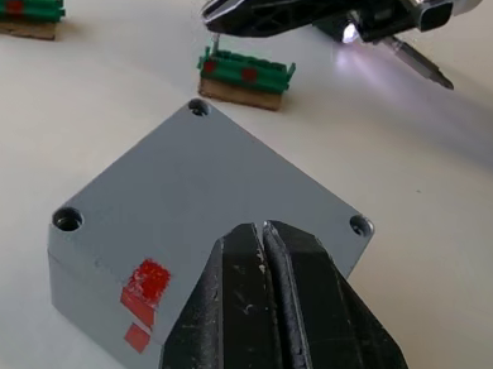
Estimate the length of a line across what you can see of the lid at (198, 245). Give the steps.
Real span ~ 9.0 cm
Endpoints: (89, 335), (294, 167)
Apparent span = sqrt((294 - 89)**2 + (335 - 167)**2) = 265 px
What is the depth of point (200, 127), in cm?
16.1
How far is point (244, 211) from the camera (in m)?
0.147
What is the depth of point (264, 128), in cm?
26.0
